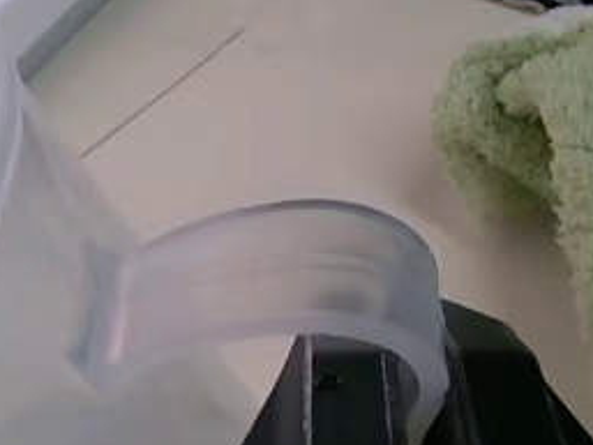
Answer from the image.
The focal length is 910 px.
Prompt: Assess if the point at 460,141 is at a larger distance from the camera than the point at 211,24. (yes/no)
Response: No.

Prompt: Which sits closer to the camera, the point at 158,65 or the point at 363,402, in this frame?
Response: The point at 363,402.

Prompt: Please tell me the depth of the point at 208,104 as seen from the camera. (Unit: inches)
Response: Around 11.5 inches.

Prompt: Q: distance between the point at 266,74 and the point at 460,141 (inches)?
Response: Around 4.7 inches.

